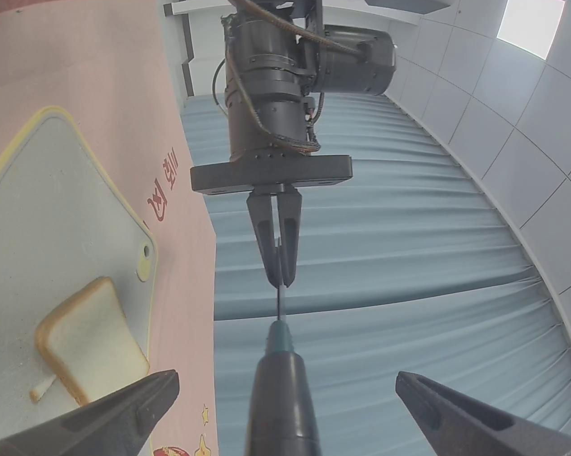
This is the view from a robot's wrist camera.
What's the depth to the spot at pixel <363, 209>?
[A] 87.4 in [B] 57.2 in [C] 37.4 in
[B]
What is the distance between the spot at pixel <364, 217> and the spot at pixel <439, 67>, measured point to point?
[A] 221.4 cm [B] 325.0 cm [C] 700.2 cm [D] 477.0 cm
[A]
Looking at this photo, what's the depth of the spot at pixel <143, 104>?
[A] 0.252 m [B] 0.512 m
[A]
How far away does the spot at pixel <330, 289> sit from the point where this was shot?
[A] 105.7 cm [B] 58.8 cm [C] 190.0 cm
[A]
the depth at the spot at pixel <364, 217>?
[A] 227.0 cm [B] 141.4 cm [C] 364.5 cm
[B]
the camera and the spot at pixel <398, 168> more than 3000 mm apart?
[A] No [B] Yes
[A]
